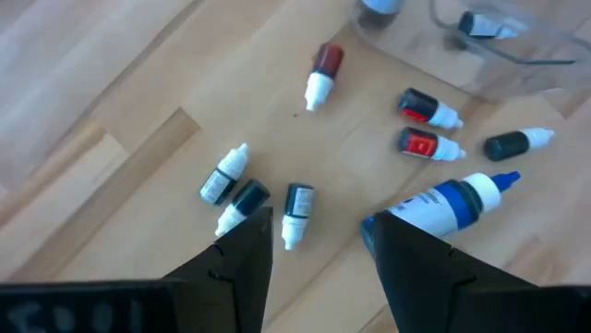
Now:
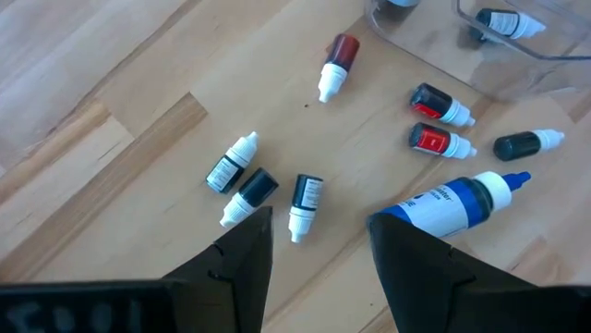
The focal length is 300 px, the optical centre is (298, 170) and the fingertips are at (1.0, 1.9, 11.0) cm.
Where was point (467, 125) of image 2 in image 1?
[456, 127]
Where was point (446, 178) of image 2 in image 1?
[437, 180]
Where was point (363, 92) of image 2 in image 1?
[351, 99]
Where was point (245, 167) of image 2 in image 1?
[236, 179]
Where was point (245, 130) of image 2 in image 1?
[236, 142]
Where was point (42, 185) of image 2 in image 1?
[44, 203]
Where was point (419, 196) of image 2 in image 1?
[409, 200]
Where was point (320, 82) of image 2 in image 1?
[307, 91]
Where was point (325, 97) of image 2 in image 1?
[312, 106]
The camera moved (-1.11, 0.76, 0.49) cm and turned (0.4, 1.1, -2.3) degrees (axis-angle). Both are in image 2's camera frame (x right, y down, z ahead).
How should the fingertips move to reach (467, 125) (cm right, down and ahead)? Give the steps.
In image 1: (456, 127)
Lens distortion: small
With the camera's turn undone = (456, 127) rotated by (-0.4, -1.1, 2.3) degrees = (450, 136)
Shift in x = 450 − 467 = -17 px
Pixels from centre = 450 − 298 = 152 px
Depth = (focal length × move right − pixels from centre × move ahead) ÷ shift = (300 × (-1.11) − 152 × 0.49) ÷ (-17) = (-333 − 74.48) ÷ (-17) = -407.48 ÷ (-17) = 24.0 cm
Right of the camera ≈ 13.7 cm
Down from the camera ≈ -3.6 cm
Offset = (right, down, depth) − fingertips = (13.7, -3.6, 24.0) − (1.0, 1.9, 11.0) = (12.7, -5.5, 13.0) cm
Would closing now pinch that exact spot? no
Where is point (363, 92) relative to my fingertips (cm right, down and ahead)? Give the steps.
In image 1: (351, 99)
Lens distortion: small
With the camera's turn undone = (351, 99) rotated by (-0.4, -1.1, 2.3) degrees = (348, 103)
Shift in x = 348 − 363 = -15 px
Pixels from centre = 348 − 298 = 50 px
Depth = (focal length × move right − pixels from centre × move ahead) ÷ shift = (300 × (-1.11) − 50 × 0.49) ÷ (-15) = (-333 − 24.5) ÷ (-15) = -357.5 ÷ (-15) = 23.8 cm
Right of the camera = (x − centre x) × depth ÷ focal length = (363 − 298) × 23.8 ÷ 300 = 5.2 cm
Down from the camera = (y − centre y) × depth ÷ focal length = (92 − 170) × 23.8 ÷ 300 = -6.2 cm
Offset = (right, down, depth) − fingertips = (5.2, -6.2, 23.8) − (1.0, 1.9, 11.0) = (4.2, -8.1, 12.8) cm
Would closing now pinch that exact spot? no
